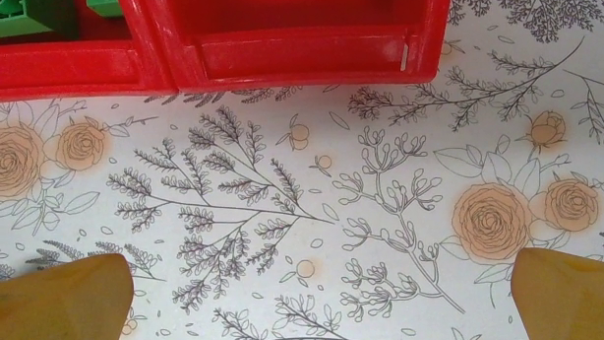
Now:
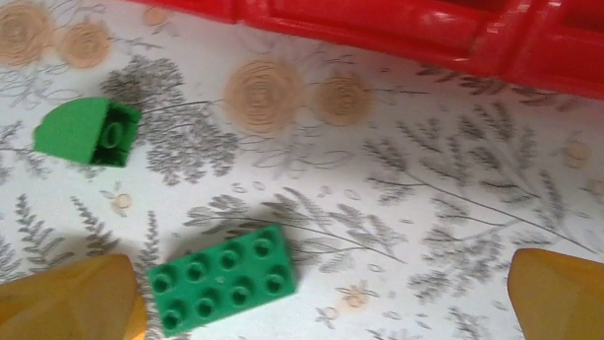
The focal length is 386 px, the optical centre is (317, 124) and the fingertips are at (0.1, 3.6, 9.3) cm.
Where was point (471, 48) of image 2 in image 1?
[137, 75]
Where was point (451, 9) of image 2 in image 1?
[99, 46]
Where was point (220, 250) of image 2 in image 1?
out of view
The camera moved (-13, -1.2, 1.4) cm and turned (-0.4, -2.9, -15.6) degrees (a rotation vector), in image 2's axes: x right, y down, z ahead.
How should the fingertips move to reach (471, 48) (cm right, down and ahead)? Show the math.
Match in image 1: (137, 75)
Lens distortion: small
Without the rotation = (137, 75) rotated by (0.4, 2.9, 15.6) degrees = (179, 30)
Parallax in x = 179 − 471 = -292 px
Pixels from centre = 179 − 317 = -138 px
Depth = (focal length × move right − pixels from centre × move ahead) ÷ parallax = (386 × (-13) − (-138) × 1.4) ÷ (-292) = (-5018 − (-193.2)) ÷ (-292) = -4824.8 ÷ (-292) = 16.5 cm
Right of the camera = (x − centre x) × depth ÷ focal length = (471 − 317) × 16.5 ÷ 386 = 6.6 cm
Down from the camera = (y − centre y) × depth ÷ focal length = (48 − 124) × 16.5 ÷ 386 = -3.2 cm
From the fingertips = (right, down, depth) − fingertips = (6.6, -3.2, 16.5) − (0.1, 3.6, 9.3) = (6.5, -6.8, 7.2) cm
Between the fingers? no
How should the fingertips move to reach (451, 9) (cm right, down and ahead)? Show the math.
Match in image 1: (99, 46)
Lens distortion: small
Without the rotation = (99, 46) rotated by (0.4, 2.9, 15.6) degrees = (152, -7)
Parallax in x = 152 − 451 = -299 px
Pixels from centre = 152 − 317 = -165 px
Depth = (focal length × move right − pixels from centre × move ahead) ÷ parallax = (386 × (-13) − (-165) × 1.4) ÷ (-299) = (-5018 − (-231)) ÷ (-299) = -4787 ÷ (-299) = 16.0 cm
Right of the camera = (x − centre x) × depth ÷ focal length = (451 − 317) × 16.0 ÷ 386 = 5.6 cm
Down from the camera = (y − centre y) × depth ÷ focal length = (9 − 124) × 16.0 ÷ 386 = -4.8 cm
From the fingertips = (right, down, depth) − fingertips = (5.6, -4.8, 16.0) − (0.1, 3.6, 9.3) = (5.5, -8.4, 6.7) cm
Between the fingers? no
